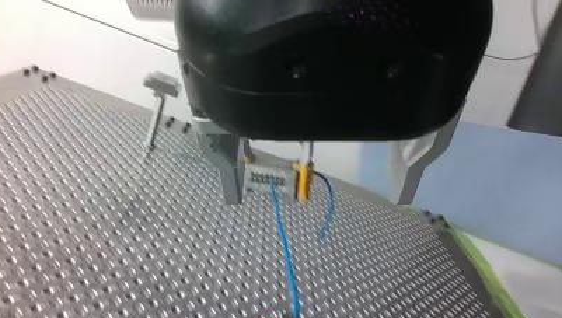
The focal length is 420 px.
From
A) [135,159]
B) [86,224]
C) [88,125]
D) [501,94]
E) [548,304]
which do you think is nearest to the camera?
[86,224]

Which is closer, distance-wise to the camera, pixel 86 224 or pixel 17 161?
pixel 86 224

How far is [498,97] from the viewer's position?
1.33 meters

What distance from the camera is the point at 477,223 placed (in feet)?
3.65

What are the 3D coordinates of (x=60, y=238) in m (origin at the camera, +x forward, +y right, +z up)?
(0.401, -0.206, -0.075)

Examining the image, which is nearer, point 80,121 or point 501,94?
point 80,121

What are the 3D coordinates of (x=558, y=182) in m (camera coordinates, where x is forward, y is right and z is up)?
(1.083, 0.706, -0.061)

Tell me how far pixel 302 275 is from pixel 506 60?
111.6 cm

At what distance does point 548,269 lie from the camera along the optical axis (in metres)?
0.85

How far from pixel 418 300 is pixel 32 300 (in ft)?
1.42

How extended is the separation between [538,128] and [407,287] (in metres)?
1.04

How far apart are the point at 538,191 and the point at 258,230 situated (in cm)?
88.0

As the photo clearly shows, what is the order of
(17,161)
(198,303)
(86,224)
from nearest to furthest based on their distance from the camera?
1. (198,303)
2. (86,224)
3. (17,161)

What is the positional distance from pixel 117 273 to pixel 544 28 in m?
1.36

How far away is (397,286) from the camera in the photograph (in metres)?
0.56

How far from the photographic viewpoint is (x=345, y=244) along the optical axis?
60.7 cm

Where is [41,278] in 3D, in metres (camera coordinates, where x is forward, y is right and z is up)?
(0.354, -0.198, -0.099)

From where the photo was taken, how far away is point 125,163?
0.58m

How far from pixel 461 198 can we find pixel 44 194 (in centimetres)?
101.8

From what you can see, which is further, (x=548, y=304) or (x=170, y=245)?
(x=548, y=304)

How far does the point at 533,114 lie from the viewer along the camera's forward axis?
1.35 metres

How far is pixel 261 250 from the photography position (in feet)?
1.68

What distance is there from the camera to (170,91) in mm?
578
